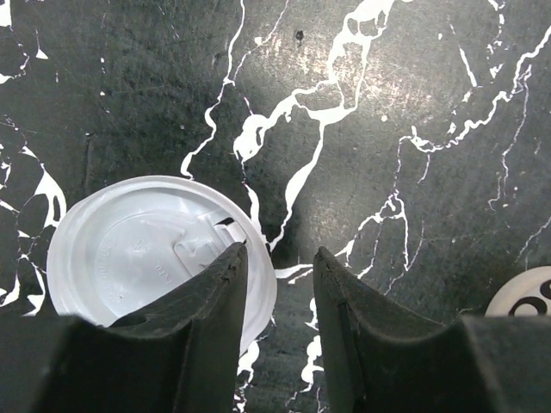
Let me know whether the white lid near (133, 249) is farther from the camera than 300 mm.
No
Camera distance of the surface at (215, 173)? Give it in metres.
0.161
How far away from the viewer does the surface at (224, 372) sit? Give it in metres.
0.093
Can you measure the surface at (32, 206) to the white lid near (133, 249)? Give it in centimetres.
4.6
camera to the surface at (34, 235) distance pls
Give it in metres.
0.162
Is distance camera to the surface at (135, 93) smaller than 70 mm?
No
